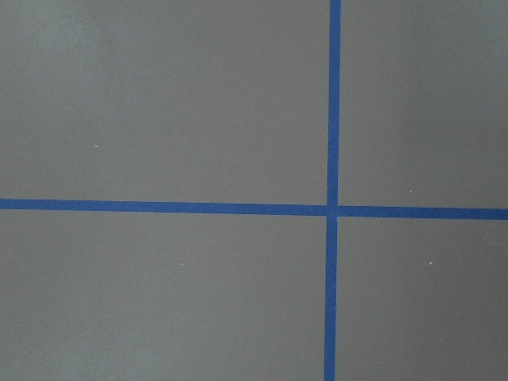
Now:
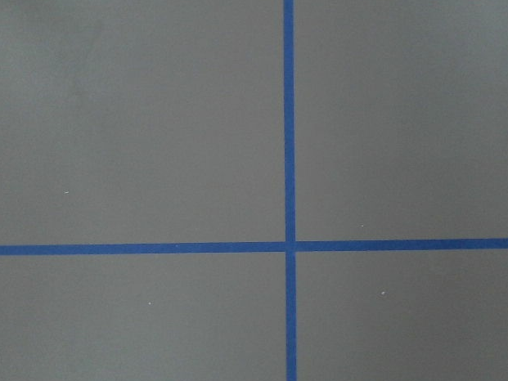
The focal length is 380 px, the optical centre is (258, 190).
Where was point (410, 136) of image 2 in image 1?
out of view
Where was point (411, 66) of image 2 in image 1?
out of view
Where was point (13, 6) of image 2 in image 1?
out of view
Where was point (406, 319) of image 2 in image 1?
out of view
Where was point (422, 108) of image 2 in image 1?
out of view
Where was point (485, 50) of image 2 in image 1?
out of view
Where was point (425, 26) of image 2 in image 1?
out of view
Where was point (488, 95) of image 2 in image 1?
out of view
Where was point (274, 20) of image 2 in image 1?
out of view
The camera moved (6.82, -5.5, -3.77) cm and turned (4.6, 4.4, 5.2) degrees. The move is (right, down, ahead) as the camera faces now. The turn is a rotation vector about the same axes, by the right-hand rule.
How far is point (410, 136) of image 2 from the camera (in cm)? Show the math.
In image 1: out of view, so can't triangulate
Estimated depth ≈ 40.8 cm
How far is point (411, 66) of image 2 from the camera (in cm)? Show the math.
In image 1: out of view, so can't triangulate
Estimated depth ≈ 41.4 cm
